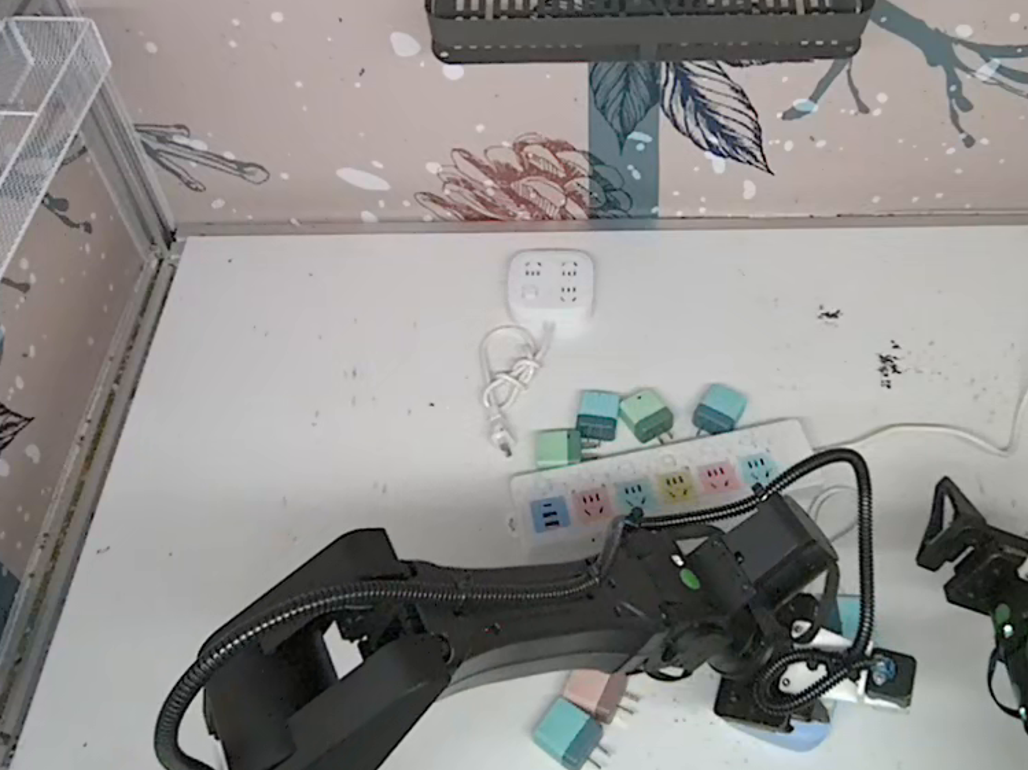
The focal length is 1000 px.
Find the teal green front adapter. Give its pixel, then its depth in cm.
(577, 739), 82.2 cm
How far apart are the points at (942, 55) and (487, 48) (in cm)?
51.9
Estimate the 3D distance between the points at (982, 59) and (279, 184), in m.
0.839
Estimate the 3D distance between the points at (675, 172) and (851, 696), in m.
0.693
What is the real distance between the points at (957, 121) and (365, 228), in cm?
73.4
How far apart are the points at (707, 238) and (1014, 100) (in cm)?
39.1
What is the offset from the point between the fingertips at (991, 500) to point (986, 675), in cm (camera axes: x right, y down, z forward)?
-3.3, 12.4, -6.9
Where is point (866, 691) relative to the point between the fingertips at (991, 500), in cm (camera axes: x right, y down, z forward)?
-14.9, 10.3, -15.3
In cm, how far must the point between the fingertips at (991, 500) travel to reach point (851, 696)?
23.9
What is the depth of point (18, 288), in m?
1.006
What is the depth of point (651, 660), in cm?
62.0
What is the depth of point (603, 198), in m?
1.259
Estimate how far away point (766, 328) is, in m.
1.141
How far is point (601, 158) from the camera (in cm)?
121.4
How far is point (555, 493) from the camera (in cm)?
96.2
